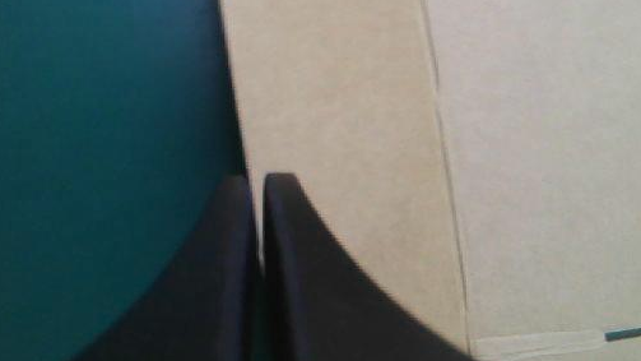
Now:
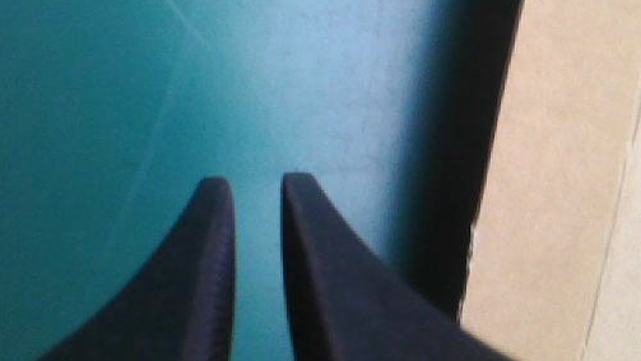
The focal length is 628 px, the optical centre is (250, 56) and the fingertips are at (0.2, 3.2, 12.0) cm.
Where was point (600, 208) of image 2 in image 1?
[424, 168]
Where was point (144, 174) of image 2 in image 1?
out of view
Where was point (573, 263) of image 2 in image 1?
[411, 238]
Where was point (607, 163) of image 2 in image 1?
[413, 122]
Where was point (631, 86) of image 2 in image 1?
[412, 34]
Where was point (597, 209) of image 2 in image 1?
[419, 172]
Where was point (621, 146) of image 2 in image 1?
[425, 98]
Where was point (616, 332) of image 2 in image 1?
[492, 287]
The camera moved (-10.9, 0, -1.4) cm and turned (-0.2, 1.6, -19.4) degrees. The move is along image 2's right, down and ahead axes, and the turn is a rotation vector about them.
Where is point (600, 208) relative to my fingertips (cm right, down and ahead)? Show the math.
In image 1: (424, 168)
Lens distortion: small
Without the rotation = (424, 168) rotated by (0.2, -1.6, 19.4) degrees = (359, 213)
Disparity in x = 359 - 600 = -241 px
Pixels from centre = 359 - 250 = 109 px
Depth = (focal length * move right - pixels from centre * move ahead) / disparity = (628 * (-10.9) - 109 * (-1.4)) / (-241) = (-6845.2 - (-152.6)) / (-241) = -6692.6 / (-241) = 27.8 cm
Right of the camera ≈ 15.3 cm
Down from the camera ≈ 6.6 cm
Offset = (right, down, depth) - fingertips = (15.3, 6.6, 27.8) - (0.2, 3.2, 12.0) = (15.1, 3.4, 15.8) cm
Between the fingers? no
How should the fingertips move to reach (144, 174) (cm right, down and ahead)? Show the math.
In image 1: out of view, so can't triangulate
Estimated depth ≈ 27.5 cm
Right of the camera = (x - centre x) * depth / focal length = (144 - 250) * 27.5 / 628 = -4.6 cm
Down from the camera = (y - centre y) * depth / focal length = (174 - 56) * 27.5 / 628 = 5.2 cm
Offset = (right, down, depth) - fingertips = (-4.6, 5.2, 27.5) - (0.2, 3.2, 12.0) = (-4.8, 2.0, 15.5) cm
Between the fingers? no
